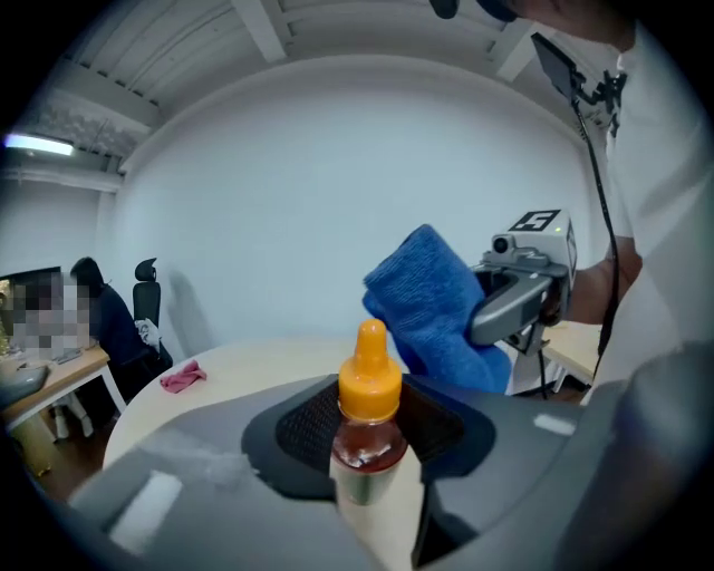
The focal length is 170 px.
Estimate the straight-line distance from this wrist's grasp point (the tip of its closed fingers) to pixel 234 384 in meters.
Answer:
0.562

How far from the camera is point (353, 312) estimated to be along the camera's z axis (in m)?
0.917

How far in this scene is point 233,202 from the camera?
0.822 meters

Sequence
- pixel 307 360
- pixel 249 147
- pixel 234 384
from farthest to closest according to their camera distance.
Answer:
1. pixel 249 147
2. pixel 307 360
3. pixel 234 384

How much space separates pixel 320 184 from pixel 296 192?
141mm

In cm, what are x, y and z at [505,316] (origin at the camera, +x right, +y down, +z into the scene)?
(10.6, 2.1, 9.9)

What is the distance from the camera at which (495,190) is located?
2.521 ft

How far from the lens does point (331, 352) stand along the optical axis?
679 millimetres

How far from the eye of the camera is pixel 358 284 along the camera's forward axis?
34.99 inches

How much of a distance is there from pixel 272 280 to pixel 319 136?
0.868 metres

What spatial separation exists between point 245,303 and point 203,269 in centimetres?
41.9

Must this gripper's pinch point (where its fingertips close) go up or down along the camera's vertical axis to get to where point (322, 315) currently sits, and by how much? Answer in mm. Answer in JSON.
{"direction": "down", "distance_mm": 103}

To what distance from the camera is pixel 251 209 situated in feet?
2.720

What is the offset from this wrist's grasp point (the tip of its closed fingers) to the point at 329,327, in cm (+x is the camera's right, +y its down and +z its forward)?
(-17.7, 17.5, 82.3)

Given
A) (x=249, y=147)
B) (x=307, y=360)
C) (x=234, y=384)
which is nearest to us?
(x=234, y=384)

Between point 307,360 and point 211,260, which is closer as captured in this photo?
point 307,360

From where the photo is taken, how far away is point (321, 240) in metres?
0.854

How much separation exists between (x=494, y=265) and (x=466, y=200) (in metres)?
0.889

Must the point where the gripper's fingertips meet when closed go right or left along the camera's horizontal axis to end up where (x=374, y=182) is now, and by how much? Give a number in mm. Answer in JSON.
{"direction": "right", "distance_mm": 69}

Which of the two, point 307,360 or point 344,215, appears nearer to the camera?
point 307,360

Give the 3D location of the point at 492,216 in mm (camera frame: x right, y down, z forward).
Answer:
(784, -416, 800)

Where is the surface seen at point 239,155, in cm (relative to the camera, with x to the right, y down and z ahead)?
(-75.8, -83.3, 76.6)

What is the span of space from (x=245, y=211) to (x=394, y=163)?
2.890 ft

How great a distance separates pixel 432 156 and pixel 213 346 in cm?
192.0

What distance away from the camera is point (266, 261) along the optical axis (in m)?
0.880

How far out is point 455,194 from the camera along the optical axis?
0.789m

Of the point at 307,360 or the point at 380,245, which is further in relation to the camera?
the point at 380,245
